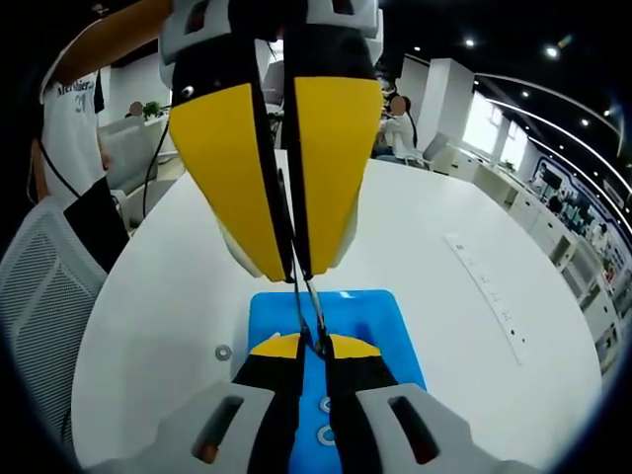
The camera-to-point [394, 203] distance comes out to 44.1 cm.
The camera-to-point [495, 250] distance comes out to 36.3 cm.
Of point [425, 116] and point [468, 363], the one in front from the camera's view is point [468, 363].
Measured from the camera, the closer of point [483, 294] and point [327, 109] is point [327, 109].
